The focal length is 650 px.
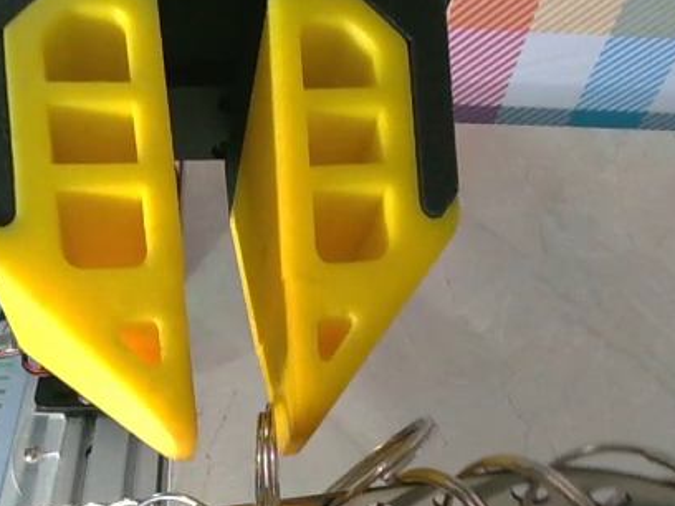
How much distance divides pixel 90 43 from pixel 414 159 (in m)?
0.047

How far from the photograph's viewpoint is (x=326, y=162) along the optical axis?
0.319 ft

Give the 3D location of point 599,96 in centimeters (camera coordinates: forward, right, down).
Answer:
(78.3, 29.2, -17.4)

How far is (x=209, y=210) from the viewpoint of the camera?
0.548 meters

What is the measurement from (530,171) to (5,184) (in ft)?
2.069

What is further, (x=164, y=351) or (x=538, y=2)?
(x=538, y=2)

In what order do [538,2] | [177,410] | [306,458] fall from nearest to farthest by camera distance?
[177,410], [306,458], [538,2]

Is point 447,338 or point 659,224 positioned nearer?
point 447,338

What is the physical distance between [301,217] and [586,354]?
0.455 metres

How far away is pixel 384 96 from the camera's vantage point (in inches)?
3.72

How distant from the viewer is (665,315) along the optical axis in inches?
21.18

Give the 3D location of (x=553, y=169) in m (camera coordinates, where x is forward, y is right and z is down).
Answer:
(0.669, 0.208, -0.080)

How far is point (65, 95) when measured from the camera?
3.18 inches

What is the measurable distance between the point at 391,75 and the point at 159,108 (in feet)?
0.109

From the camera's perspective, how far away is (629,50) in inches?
29.42

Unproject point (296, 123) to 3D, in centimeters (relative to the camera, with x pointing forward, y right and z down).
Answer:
(8.9, -0.6, -1.7)

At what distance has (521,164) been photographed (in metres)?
0.667

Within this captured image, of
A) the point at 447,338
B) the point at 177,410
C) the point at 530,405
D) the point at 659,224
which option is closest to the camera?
the point at 177,410

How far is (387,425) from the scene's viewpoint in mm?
423

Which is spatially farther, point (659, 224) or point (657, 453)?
point (659, 224)

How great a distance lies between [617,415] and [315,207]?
1.416ft

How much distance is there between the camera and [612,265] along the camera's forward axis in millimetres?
574
